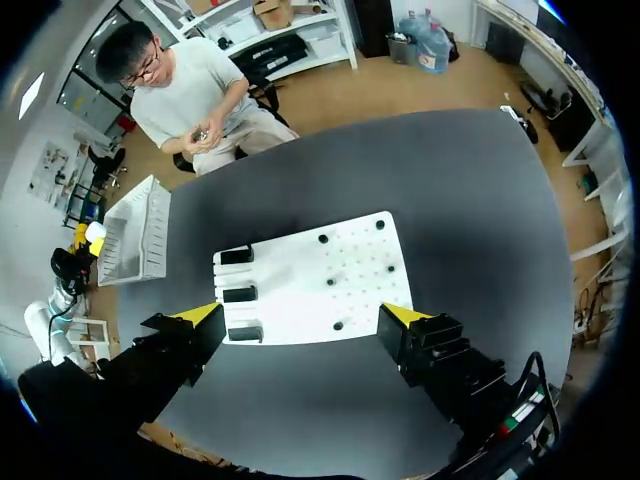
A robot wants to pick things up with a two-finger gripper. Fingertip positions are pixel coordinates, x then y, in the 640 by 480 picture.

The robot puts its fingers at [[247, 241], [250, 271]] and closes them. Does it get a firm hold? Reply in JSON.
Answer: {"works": true}

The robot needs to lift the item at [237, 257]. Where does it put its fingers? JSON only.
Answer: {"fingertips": [[240, 245], [243, 270]]}

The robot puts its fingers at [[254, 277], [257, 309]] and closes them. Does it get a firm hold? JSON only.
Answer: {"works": true}

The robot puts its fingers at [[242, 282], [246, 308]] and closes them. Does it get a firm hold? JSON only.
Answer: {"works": true}

